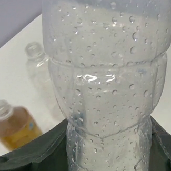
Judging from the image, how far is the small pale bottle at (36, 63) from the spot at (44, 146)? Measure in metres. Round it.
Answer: about 0.36m
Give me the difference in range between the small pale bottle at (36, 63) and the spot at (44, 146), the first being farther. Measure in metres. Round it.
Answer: about 0.35m
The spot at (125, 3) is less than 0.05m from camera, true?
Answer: no
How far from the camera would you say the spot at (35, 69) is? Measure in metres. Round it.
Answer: about 0.45m
